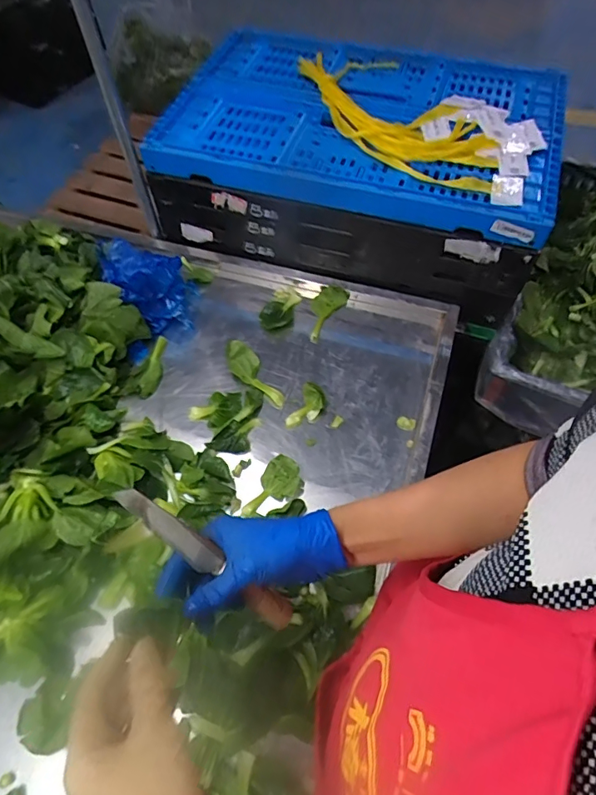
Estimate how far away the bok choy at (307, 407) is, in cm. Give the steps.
Opposite edges: (314, 383), (291, 428)
True size ≈ 7.1 cm
Apparent size = √((314 − 291)² + (428 − 383)²) = 51 px
Focal length ≈ 470 px
Depth = focal length × true size ÷ apparent size = 470 × 7.1 ÷ 51 = 65.4 cm
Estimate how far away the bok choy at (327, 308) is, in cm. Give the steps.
Opposite edges: (348, 292), (310, 338)
True size ≈ 9.5 cm
Apparent size = √((348 − 310)² + (338 − 292)²) = 60 px
Depth = focal length × true size ÷ apparent size = 470 × 9.5 ÷ 60 = 74.4 cm
